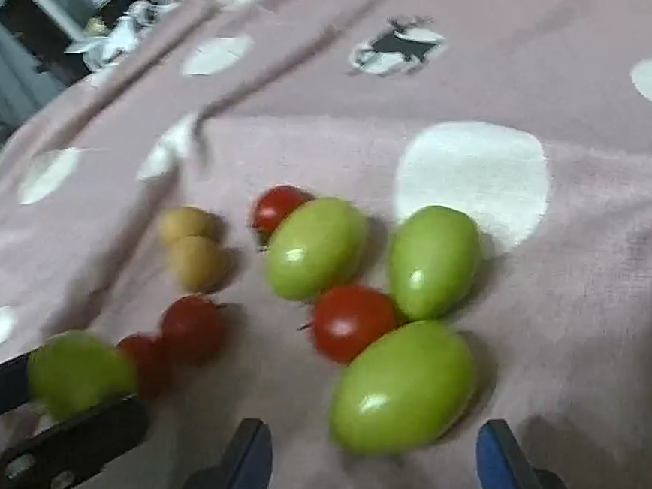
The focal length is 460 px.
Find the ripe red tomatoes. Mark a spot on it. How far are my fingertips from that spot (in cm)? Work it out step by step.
Where the fingertips would meet: at (384, 440), depth ≈ 12.9 cm
Ripe red tomatoes: at (350, 320), depth ≈ 16.0 cm
Forward = object depth - fingertip depth = 16.0 - 12.9 = 3.1 cm
Right of the fingertips ≈ -1.2 cm
Down from the fingertips ≈ -3.4 cm
Straight-line distance = sqrt(forward^2 + right^2 + down^2) = sqrt(3.1^2 + (-1.2)^2 + (-3.4)^2) = 4.8 cm
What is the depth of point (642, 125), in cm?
20.9
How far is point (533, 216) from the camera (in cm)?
18.5
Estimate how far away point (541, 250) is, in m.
0.178
